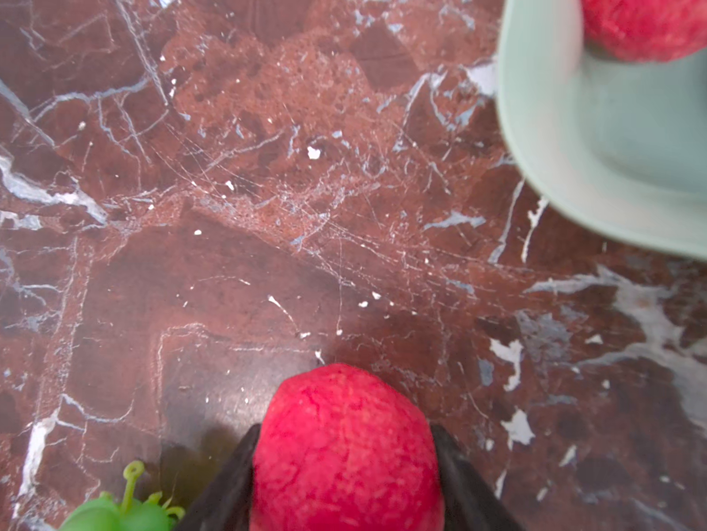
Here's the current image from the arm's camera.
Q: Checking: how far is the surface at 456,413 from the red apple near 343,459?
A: 6 cm
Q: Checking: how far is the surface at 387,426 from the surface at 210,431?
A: 9 cm
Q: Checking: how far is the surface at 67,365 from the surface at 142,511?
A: 9 cm
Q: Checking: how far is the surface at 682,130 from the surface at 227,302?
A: 18 cm
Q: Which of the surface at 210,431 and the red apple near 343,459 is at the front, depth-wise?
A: The red apple near 343,459
